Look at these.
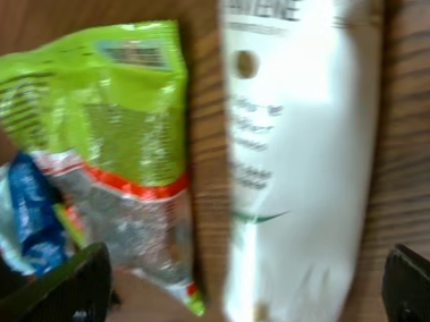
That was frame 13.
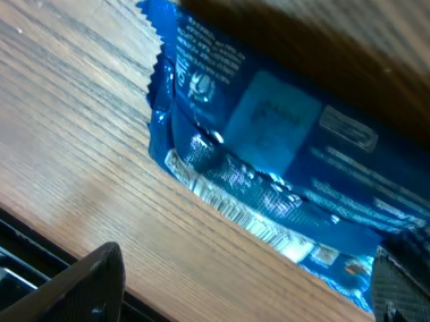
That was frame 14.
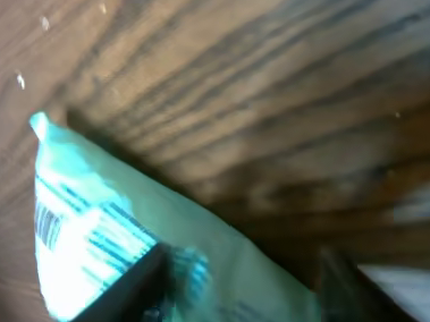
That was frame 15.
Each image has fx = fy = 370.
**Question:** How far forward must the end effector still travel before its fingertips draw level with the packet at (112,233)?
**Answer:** 1.3 cm

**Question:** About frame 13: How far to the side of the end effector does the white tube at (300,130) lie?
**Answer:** 1.7 cm right

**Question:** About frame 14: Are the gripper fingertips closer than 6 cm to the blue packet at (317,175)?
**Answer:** Yes

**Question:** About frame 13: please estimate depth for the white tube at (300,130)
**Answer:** 11.2 cm

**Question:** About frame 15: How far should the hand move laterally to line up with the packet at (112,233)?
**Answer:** 3.8 cm left

